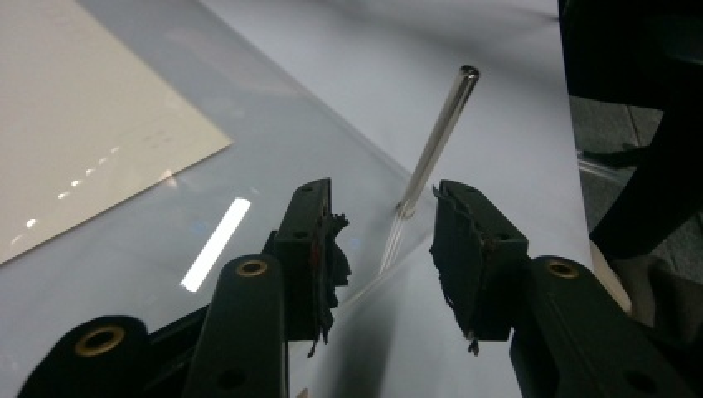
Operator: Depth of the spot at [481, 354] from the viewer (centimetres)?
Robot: 12.6 centimetres.
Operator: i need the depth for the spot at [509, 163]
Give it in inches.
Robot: 7.6 inches.
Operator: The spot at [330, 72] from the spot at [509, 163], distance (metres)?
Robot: 0.116 metres.
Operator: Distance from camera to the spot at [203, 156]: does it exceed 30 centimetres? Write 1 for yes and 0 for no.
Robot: 0
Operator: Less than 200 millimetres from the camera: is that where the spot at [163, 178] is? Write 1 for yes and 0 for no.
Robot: 1
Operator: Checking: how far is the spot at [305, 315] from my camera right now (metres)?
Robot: 0.077 metres.
